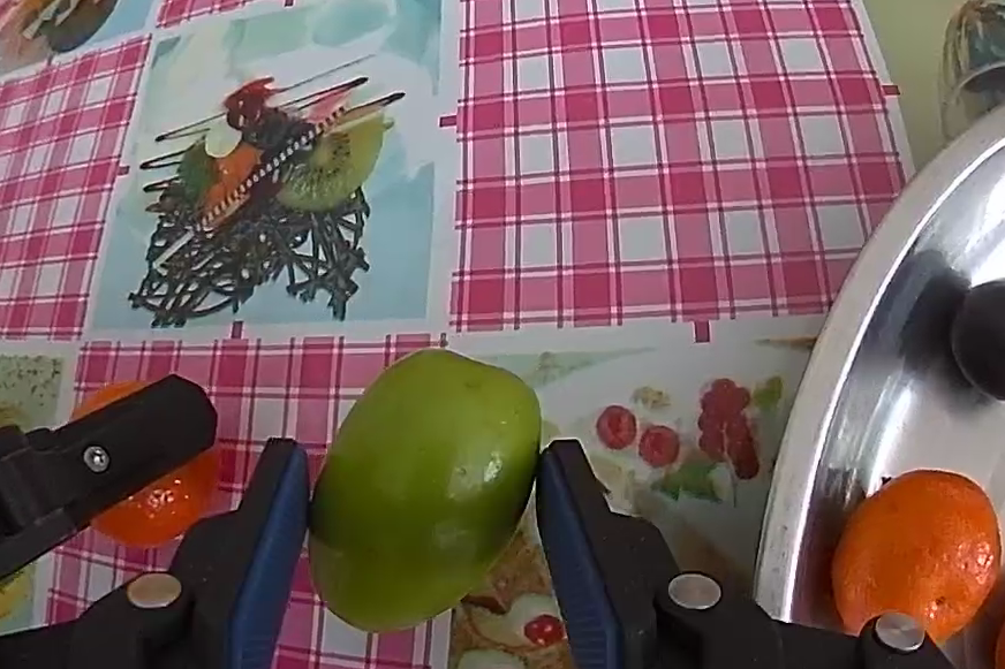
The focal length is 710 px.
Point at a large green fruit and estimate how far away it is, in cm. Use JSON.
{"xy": [423, 485], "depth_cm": 10.6}
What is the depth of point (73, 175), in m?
0.241
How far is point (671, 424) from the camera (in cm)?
14.9
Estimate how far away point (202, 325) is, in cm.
19.8
